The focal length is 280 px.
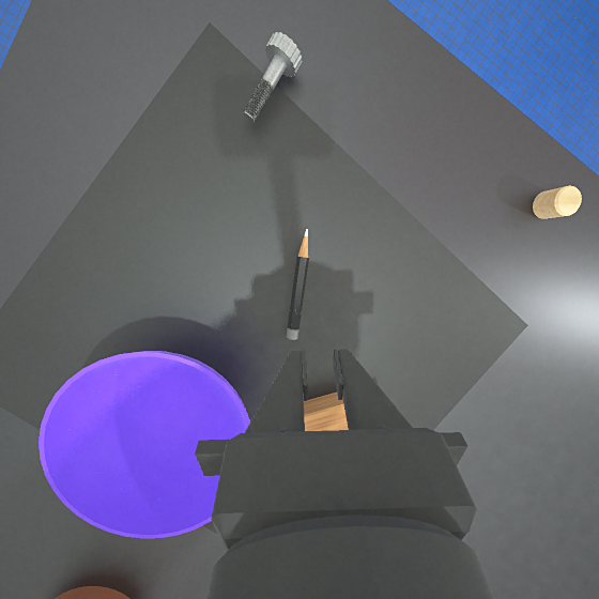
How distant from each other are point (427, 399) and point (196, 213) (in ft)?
0.83

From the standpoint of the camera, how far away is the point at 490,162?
225 millimetres

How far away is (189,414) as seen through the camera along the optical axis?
23.2 cm

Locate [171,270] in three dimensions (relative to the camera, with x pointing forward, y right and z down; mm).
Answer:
(216, -99, -23)

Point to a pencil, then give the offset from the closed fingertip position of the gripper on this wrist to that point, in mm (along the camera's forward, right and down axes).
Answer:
[298,290], offset (69, -11, -38)

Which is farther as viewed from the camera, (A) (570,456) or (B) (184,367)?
(A) (570,456)

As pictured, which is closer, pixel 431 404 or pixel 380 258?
pixel 380 258

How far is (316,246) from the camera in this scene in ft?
0.73

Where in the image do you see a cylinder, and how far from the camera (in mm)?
(557, 202), 213 mm

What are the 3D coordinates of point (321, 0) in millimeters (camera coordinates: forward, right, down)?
(197, 15, -211)

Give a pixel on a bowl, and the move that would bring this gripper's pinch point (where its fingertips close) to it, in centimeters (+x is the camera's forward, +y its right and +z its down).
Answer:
(138, 442), offset (8.1, -14.3, 8.6)

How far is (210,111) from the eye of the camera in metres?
0.20

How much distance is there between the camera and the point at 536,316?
9.84 inches

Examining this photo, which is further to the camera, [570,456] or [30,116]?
[570,456]

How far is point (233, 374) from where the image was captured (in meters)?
0.23

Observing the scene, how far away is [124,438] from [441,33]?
1.48 metres

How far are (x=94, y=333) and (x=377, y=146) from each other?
26.3 cm

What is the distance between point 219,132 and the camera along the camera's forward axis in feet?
0.67

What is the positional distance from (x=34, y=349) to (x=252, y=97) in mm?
248

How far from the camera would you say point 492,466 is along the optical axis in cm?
27.2

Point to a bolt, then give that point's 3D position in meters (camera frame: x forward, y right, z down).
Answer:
(280, 63), at (0.186, -0.012, -0.157)
